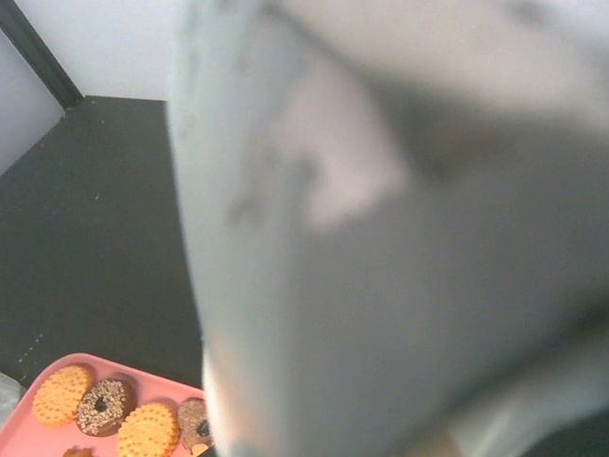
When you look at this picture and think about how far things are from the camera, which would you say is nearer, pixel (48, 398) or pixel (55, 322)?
Pixel (48, 398) is the nearer one.
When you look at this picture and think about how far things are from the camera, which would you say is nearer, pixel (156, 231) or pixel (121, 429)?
Pixel (121, 429) is the nearer one.
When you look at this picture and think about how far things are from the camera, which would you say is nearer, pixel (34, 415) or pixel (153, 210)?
Pixel (34, 415) is the nearer one.
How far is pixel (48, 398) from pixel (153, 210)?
I get 217 mm.
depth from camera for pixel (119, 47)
Somewhere near 616 mm.
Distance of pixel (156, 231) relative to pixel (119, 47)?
I'd say 325 mm.
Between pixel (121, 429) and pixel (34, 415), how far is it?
Around 92 mm, point to point.
